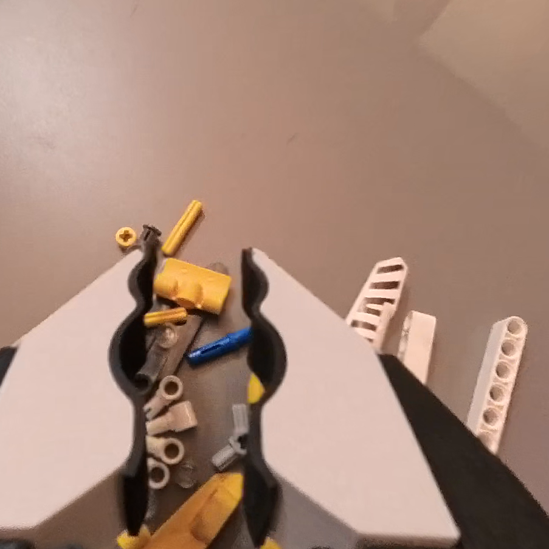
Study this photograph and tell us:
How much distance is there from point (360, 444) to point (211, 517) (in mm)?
85

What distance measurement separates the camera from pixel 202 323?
16.6 centimetres

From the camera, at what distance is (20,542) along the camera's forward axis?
56mm

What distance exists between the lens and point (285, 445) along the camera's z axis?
75 mm

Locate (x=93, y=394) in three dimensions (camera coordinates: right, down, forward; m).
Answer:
(-0.031, 0.021, 0.078)

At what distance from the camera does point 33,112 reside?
18.5 cm

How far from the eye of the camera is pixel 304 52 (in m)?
0.214

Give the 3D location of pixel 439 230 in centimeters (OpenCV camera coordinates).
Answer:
(5.8, -1.5, 19.3)

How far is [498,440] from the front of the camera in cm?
16.9

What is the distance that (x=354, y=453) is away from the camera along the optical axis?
7.5cm

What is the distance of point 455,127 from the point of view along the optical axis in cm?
21.0

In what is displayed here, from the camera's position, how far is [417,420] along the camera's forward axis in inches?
3.25

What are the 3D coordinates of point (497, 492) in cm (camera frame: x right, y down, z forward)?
(3.0, 3.1, 7.3)
